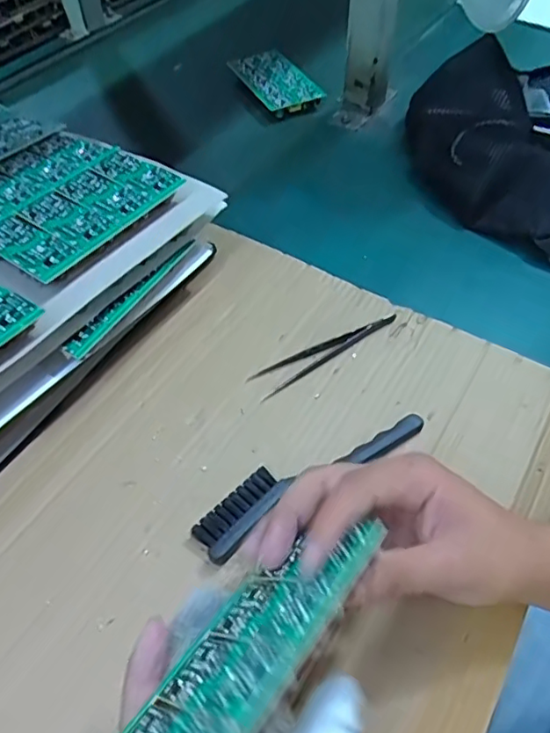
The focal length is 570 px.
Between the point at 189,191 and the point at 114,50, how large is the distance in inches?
18.46

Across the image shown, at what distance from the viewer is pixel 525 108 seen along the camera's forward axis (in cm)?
55.0

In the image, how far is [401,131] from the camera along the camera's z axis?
597 millimetres

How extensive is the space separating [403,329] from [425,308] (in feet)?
0.259

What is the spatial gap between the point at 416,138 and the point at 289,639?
504mm

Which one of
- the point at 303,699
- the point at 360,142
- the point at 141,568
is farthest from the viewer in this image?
the point at 360,142

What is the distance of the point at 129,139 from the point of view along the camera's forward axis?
663 millimetres

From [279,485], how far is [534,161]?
382 millimetres

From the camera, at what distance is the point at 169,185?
423 millimetres

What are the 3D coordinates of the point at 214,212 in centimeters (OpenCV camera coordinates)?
(-4.9, -12.6, 46.0)

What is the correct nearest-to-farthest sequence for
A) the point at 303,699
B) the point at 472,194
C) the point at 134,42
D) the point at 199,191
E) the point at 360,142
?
the point at 303,699, the point at 199,191, the point at 472,194, the point at 360,142, the point at 134,42

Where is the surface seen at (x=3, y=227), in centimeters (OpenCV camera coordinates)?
(-18.4, -9.4, 38.4)

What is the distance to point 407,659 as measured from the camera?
314mm

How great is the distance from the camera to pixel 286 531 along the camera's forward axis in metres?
0.277

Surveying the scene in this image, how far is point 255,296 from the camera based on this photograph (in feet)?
1.560

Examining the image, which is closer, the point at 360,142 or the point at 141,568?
the point at 141,568

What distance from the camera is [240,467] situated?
382mm

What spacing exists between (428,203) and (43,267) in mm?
364

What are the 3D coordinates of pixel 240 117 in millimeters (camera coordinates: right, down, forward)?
(-41, -298, 676)

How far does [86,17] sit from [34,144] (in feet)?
1.509

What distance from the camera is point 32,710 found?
11.71 inches

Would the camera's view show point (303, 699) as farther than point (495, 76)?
No

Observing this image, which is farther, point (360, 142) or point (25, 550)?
point (360, 142)
